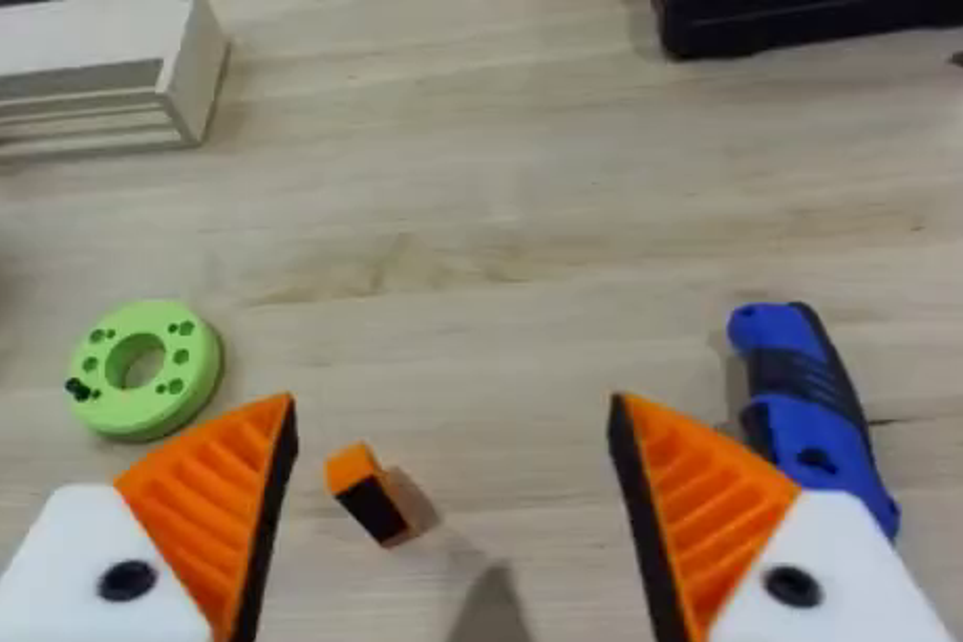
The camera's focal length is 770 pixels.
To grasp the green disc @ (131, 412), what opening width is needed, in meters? 0.085 meters.
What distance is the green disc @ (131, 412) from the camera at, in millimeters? 432 millimeters.
